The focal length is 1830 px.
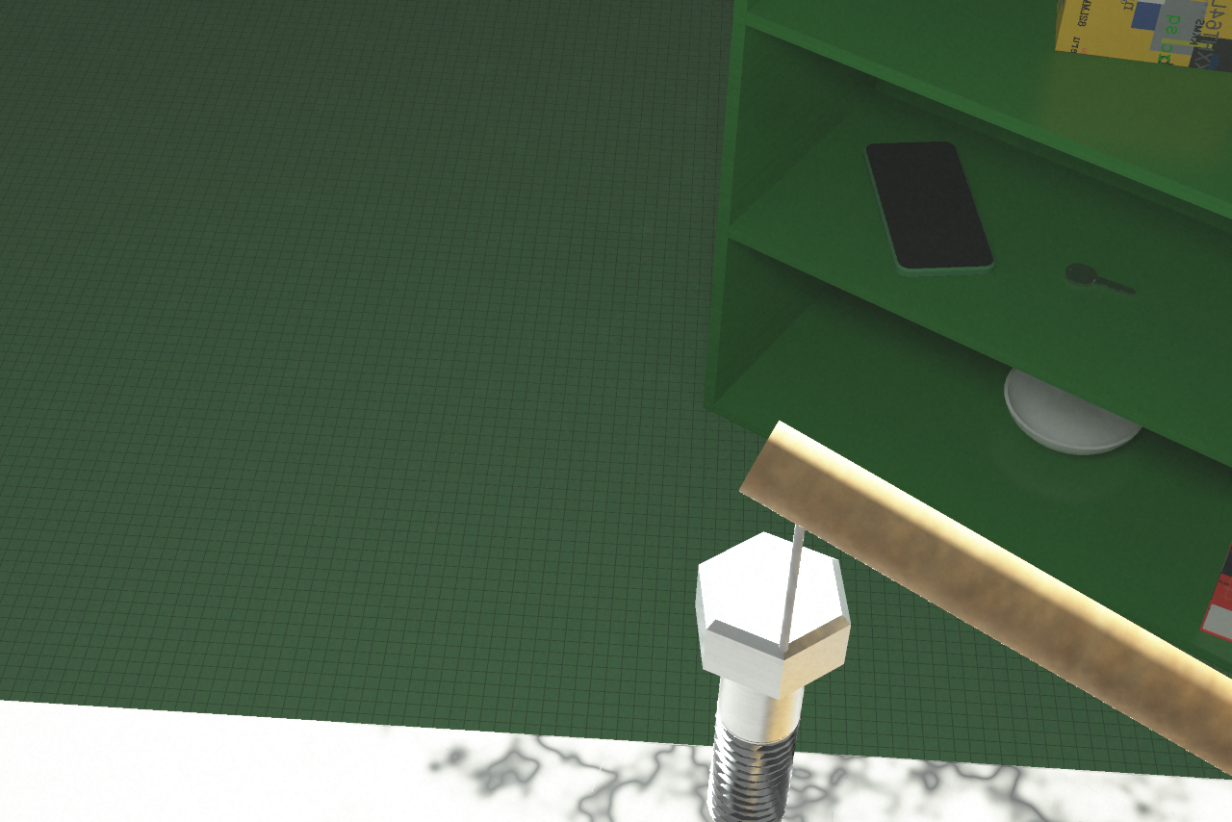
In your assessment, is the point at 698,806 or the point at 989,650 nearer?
the point at 698,806

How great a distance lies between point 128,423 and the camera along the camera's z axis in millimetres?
1495

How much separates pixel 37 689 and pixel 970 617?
1.145 m

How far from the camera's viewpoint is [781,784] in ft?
1.149

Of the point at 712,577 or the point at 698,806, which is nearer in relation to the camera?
the point at 712,577

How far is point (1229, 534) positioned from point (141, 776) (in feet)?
3.539

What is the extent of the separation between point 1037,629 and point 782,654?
0.052 m

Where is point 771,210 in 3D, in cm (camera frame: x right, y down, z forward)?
(11.8, -15.3, 139.3)

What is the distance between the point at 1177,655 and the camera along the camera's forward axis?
270mm

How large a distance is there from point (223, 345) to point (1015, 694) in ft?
2.360

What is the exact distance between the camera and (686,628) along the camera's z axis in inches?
53.43

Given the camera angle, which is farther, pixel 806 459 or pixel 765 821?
pixel 765 821

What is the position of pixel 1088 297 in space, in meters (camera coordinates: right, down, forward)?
(0.343, -0.082, 1.329)

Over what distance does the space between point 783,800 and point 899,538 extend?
0.103 metres

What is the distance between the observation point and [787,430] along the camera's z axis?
0.909ft

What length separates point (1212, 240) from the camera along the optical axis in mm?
1379

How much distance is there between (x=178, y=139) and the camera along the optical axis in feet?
5.802

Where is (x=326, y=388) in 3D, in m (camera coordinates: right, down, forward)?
(-0.242, -0.019, 1.529)

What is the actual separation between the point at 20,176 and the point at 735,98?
2.536 feet

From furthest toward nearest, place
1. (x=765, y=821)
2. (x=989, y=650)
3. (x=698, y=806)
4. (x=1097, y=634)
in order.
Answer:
(x=989, y=650) → (x=698, y=806) → (x=765, y=821) → (x=1097, y=634)

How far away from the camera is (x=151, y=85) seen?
6.006 feet

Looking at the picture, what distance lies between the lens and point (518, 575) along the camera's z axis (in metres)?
1.390

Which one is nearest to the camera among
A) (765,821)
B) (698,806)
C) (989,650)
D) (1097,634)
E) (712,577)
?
(1097,634)
